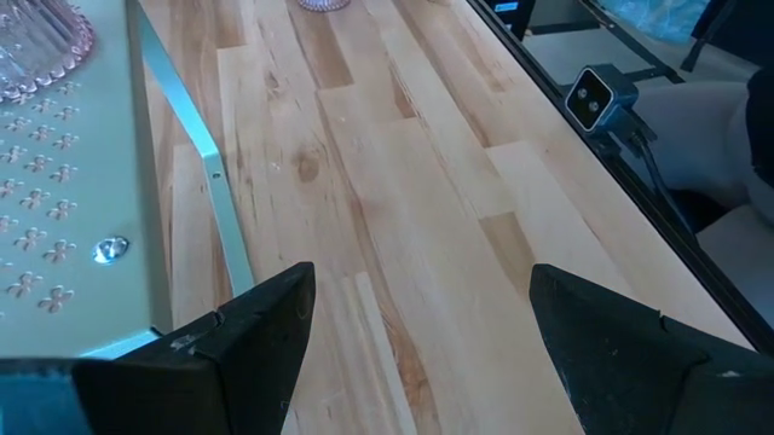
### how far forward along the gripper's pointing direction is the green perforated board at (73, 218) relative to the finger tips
Approx. 0.6in.

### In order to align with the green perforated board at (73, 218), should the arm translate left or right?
Left.

